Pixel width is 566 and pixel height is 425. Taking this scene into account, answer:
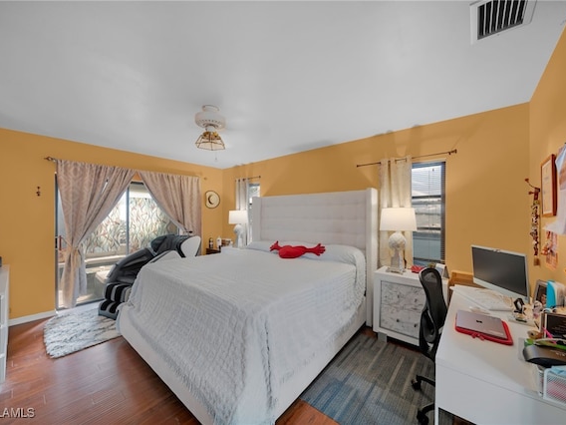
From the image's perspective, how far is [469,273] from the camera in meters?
2.50

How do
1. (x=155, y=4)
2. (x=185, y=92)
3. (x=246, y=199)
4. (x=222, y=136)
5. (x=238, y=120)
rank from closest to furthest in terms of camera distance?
(x=155, y=4)
(x=185, y=92)
(x=238, y=120)
(x=222, y=136)
(x=246, y=199)

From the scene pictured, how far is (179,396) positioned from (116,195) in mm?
3408

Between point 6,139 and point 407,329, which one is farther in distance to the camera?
point 6,139

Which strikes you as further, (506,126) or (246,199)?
(246,199)

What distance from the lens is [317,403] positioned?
171cm

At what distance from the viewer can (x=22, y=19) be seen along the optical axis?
4.44ft

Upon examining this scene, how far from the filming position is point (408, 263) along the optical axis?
2825 mm

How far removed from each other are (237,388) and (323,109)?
2526 mm

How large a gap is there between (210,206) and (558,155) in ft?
16.9

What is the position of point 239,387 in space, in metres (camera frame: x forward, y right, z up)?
(1.25, -0.24, -0.98)

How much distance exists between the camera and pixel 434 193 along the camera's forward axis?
280 centimetres

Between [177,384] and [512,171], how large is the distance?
364cm

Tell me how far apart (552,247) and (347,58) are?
2.01 m

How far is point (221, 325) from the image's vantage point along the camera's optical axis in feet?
4.90

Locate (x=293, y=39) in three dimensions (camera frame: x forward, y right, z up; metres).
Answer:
(1.48, 0.07, 1.15)

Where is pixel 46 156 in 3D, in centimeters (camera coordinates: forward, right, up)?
(325, -341, 81)

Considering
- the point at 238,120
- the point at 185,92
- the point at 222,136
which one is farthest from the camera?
the point at 222,136

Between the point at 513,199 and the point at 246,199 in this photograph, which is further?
the point at 246,199

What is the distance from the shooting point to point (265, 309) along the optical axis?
144cm

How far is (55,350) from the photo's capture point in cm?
242

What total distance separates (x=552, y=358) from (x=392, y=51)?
1.89m

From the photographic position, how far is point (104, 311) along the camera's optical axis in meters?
3.20
